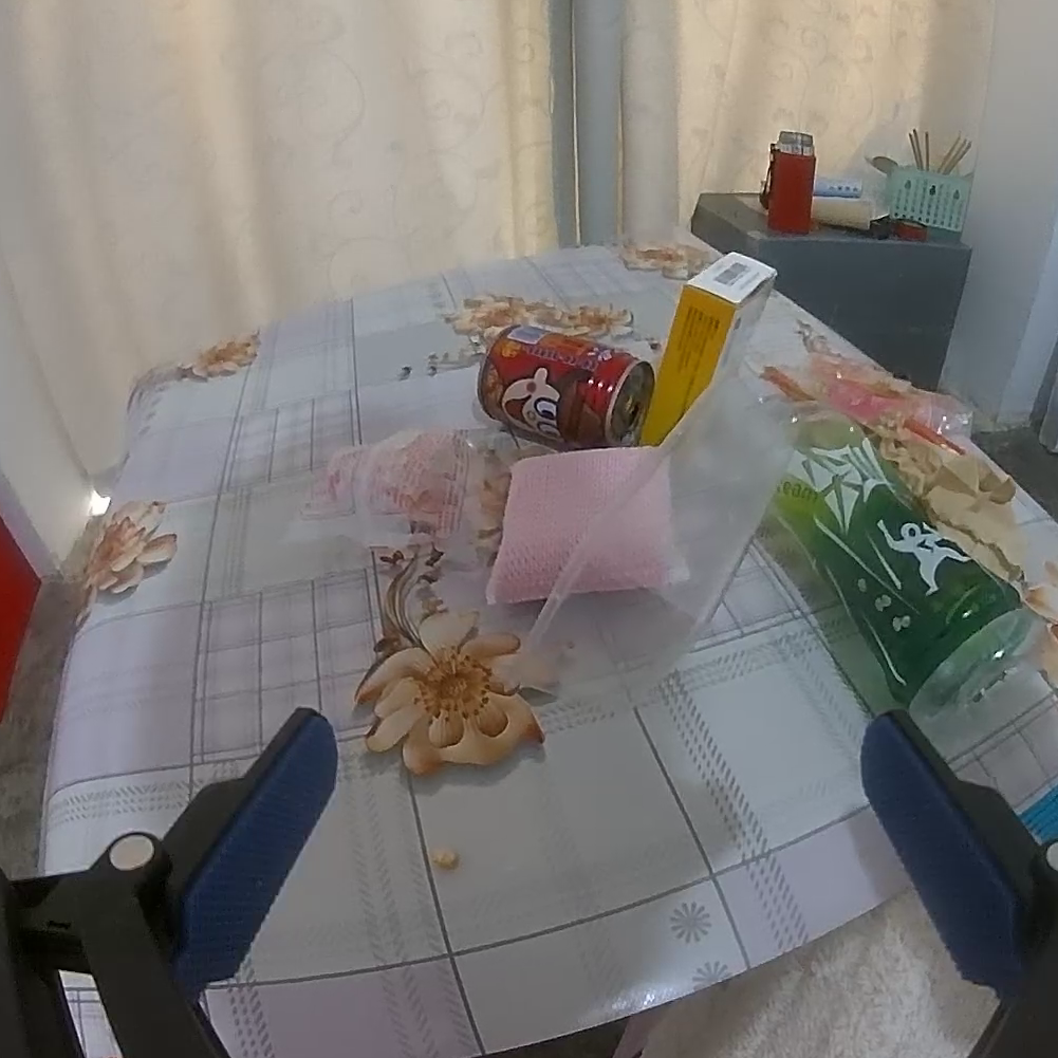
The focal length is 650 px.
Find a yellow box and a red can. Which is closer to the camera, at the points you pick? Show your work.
Yellow box: pixel (717, 314), depth: about 30.3 cm
Red can: pixel (564, 390), depth: about 35.4 cm
Compare the depths: 30.3 < 35.4
Answer: yellow box
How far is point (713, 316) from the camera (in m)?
0.304
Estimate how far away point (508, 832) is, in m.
0.217
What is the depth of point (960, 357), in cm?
129.6
